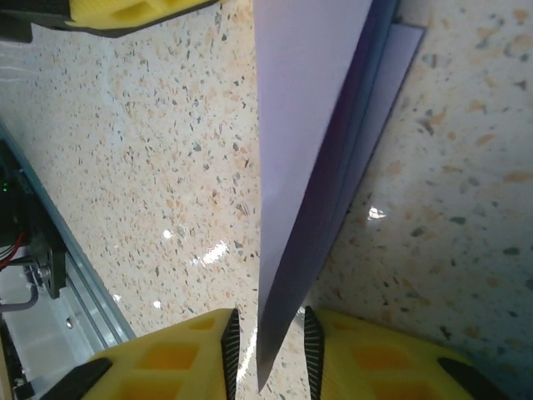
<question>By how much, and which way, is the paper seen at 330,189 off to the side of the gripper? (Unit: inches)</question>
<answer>0.5 inches to the right</answer>
